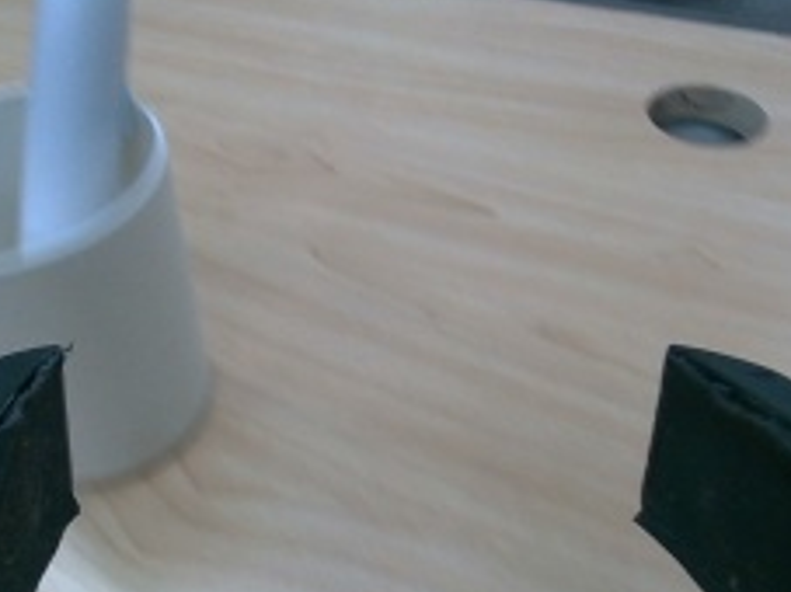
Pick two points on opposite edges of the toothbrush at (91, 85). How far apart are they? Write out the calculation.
Actual size ≈ 2.4 cm
Opposite edges: (31, 82), (128, 88)
Size in the image = √((128 - 31)² + (88 - 82)²) = 97 px
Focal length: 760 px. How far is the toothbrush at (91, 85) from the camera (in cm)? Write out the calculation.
Depth = focal length × actual size / size in the image = 760 × 2.4 / 97 = 18.8 cm
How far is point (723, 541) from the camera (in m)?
0.083
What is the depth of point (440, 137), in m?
0.341
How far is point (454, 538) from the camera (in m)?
0.214
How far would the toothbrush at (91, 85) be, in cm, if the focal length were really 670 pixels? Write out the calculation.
Depth = focal length × actual size / size in the image = 670 × 2.4 / 97 = 16.6 cm
